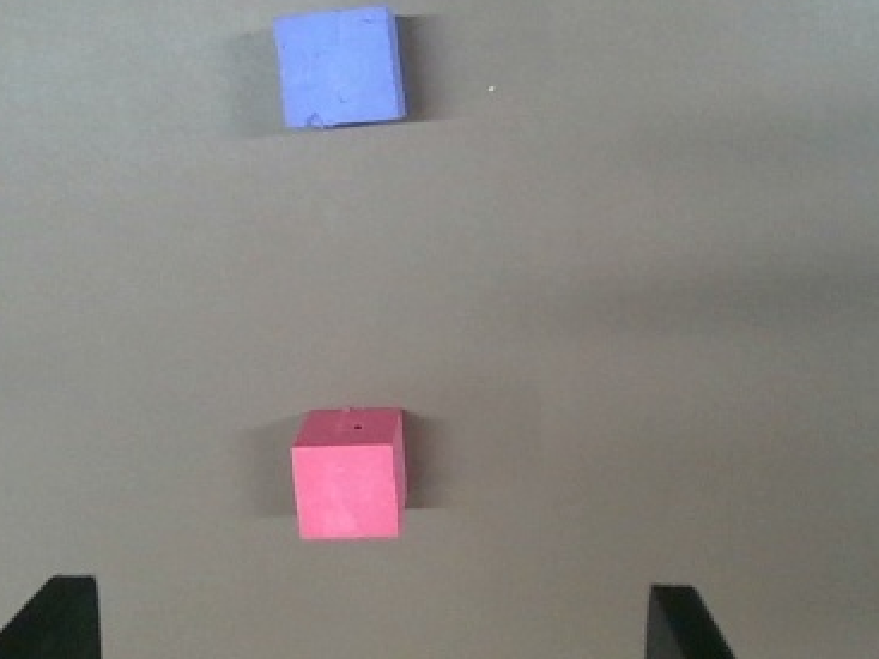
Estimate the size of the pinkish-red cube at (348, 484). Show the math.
Actual size ≈ 8.0 cm
Edge pixels: (348, 408), (348, 537)
Apparent size = 537 − 408 = 129 px
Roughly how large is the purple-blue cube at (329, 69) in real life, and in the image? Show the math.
Actual size ≈ 6.3 cm
Edge pixels: (281, 75), (398, 61)
Apparent size = √((398 − 281)² + (75 − 61)²) = 118 px
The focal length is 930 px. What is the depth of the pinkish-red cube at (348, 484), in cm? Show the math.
Depth = focal length × actual size / apparent size = 930 × 8.0 / 129 = 57.7 cm
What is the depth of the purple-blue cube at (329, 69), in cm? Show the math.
Depth = focal length × actual size / apparent size = 930 × 6.3 / 118 = 49.7 cm
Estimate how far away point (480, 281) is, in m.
0.574
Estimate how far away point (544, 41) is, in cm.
54.2
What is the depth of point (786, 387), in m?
0.580
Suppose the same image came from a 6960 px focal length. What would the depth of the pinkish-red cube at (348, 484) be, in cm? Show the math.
Depth = focal length × actual size / apparent size = 6960 × 8.0 / 129 = 431.6 cm
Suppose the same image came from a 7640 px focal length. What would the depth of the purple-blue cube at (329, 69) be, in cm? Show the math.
Depth = focal length × actual size / apparent size = 7640 × 6.3 / 118 = 407.9 cm
